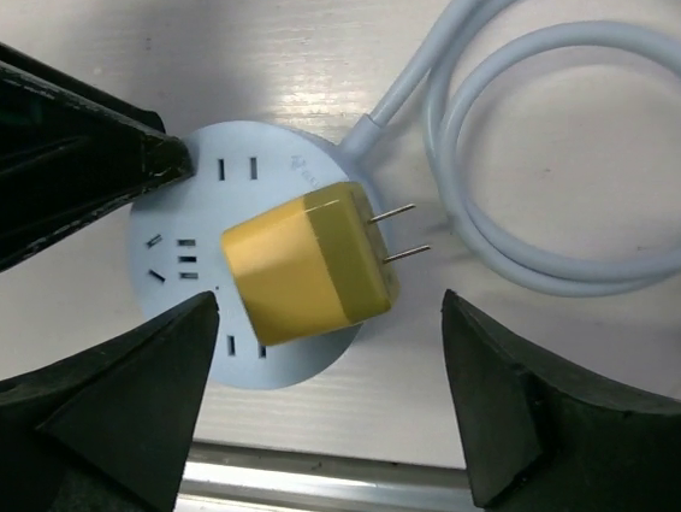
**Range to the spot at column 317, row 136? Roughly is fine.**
roughly 0.19 m

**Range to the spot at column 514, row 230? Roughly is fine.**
roughly 0.18 m

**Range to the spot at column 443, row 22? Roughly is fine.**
roughly 0.16 m

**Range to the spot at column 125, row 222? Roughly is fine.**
roughly 0.22 m

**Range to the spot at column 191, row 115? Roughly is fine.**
roughly 0.20 m

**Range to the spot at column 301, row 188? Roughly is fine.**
roughly 0.16 m

